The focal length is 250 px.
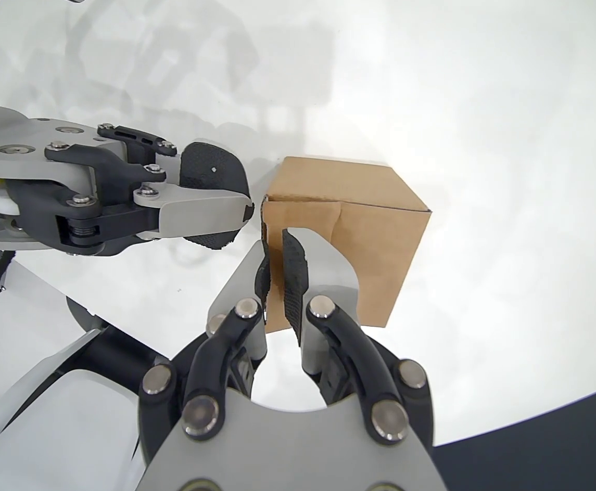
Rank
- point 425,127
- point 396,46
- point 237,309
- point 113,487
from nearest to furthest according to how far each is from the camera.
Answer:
point 237,309
point 396,46
point 425,127
point 113,487

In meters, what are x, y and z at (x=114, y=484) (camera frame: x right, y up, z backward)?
(-0.251, -0.327, -0.316)

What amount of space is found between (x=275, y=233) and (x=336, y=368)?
2.65 inches

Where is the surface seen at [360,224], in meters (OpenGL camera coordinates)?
(0.029, 0.010, -0.121)

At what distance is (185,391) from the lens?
0.067 m

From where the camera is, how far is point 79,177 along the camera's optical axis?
96mm

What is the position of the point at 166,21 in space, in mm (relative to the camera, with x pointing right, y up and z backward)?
(-86, 146, -155)

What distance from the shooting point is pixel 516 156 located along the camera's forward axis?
0.171 meters

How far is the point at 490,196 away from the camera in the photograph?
18.8 centimetres

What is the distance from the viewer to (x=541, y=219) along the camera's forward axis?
0.624 feet

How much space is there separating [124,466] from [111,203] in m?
0.442

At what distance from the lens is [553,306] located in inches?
9.09

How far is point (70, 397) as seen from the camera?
1.113 ft

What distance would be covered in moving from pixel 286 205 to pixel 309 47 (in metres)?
0.115

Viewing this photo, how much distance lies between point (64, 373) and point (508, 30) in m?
0.669

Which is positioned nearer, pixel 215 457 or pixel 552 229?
pixel 215 457

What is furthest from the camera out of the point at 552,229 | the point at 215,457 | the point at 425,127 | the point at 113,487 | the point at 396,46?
the point at 113,487

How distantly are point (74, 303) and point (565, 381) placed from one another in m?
1.163

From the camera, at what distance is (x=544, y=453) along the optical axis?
14.01 inches

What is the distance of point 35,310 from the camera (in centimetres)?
141.7

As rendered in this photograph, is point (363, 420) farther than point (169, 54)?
No

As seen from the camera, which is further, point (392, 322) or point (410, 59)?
point (392, 322)

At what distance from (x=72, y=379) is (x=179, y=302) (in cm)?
24.7
